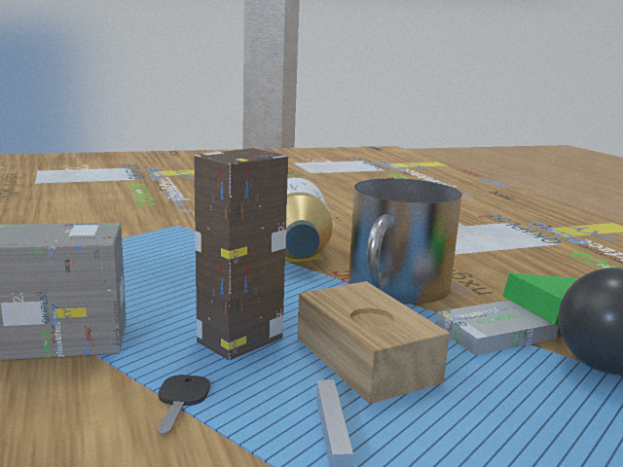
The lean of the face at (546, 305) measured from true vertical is 10 degrees.
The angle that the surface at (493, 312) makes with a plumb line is 90 degrees.
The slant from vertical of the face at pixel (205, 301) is 0 degrees.
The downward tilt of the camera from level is 17 degrees.
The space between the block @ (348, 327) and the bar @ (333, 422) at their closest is 1.6 cm.
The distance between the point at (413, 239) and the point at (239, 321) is 15.6 cm.
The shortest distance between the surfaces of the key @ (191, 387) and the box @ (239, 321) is 2.7 cm.
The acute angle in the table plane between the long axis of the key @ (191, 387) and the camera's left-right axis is 86 degrees.
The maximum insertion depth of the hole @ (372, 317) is 0.4 cm.
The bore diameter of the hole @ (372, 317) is 2.7 cm.
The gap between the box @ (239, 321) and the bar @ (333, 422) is 6.6 cm.
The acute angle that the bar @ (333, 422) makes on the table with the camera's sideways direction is 84 degrees.
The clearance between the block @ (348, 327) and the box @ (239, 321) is 1.0 cm.
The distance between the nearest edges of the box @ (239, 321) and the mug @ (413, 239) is 7.0 cm.
